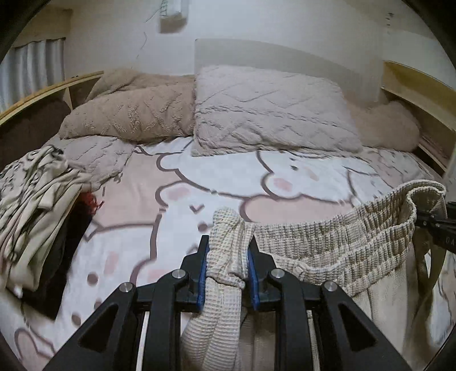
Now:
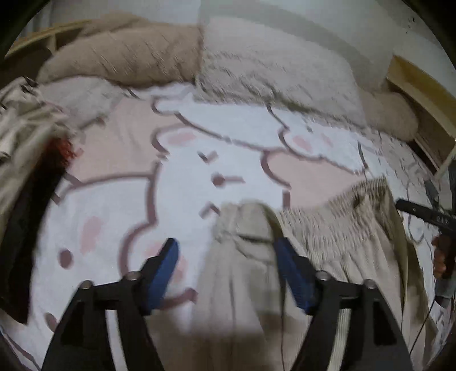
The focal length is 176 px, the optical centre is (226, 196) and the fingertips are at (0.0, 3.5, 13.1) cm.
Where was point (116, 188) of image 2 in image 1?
[130, 233]
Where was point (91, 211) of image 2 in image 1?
[112, 248]
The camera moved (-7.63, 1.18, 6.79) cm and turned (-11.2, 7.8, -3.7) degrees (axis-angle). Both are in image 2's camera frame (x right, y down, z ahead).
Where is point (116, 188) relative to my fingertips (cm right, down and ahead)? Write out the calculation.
Match in image 1: (130, 233)
Lens distortion: too large to triangulate
Depth by eye ~ 20.6 cm
Right of the camera ~ -15.0 cm
Down from the camera ~ -1.0 cm
From the fingertips = (right, down, depth) - fingertips = (-15.0, -1.0, 20.6) - (0.0, 3.5, 13.1) = (-15.0, -4.5, 7.5) cm
If I closed now, would that point be between the fingertips? no
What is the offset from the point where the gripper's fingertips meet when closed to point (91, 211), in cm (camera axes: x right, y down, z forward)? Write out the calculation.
Match in image 1: (112, 248)
Lens distortion: too large to triangulate
Depth by eye ~ 17.9 cm
Right of the camera ~ -17.6 cm
Down from the camera ~ 2.0 cm
From the fingertips = (right, down, depth) - fingertips = (-17.6, 2.0, 17.9) - (0.0, 3.5, 13.1) = (-17.6, -1.5, 4.8) cm
If I closed now, would that point be between the fingertips? no
